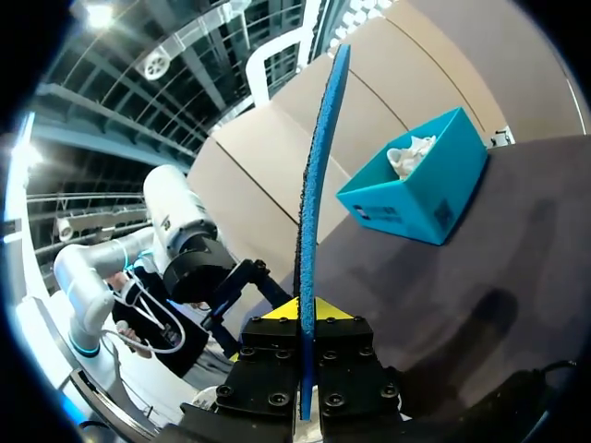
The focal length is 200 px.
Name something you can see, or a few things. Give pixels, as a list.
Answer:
- insole (318, 185)

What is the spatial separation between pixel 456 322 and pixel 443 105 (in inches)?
81.72

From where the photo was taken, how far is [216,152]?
4.698ft

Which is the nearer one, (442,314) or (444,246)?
(442,314)

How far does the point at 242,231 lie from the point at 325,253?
1.170 metres

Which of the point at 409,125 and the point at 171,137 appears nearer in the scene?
the point at 409,125

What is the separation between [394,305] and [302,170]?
1.509m

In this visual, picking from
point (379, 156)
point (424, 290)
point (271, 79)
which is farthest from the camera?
point (271, 79)

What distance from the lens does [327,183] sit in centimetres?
171.5

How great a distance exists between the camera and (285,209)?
1.540m

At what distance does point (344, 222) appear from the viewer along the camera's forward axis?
810 mm

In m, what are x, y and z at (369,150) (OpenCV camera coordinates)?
(0.591, -0.733, 1.704)

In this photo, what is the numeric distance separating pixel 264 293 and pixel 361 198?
323 mm

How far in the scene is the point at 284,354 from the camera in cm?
6.2

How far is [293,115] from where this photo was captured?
1.698m

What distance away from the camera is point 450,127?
26.8 cm

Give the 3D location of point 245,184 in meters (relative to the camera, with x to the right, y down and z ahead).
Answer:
(-0.512, -0.350, 1.498)

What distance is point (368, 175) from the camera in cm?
62.3
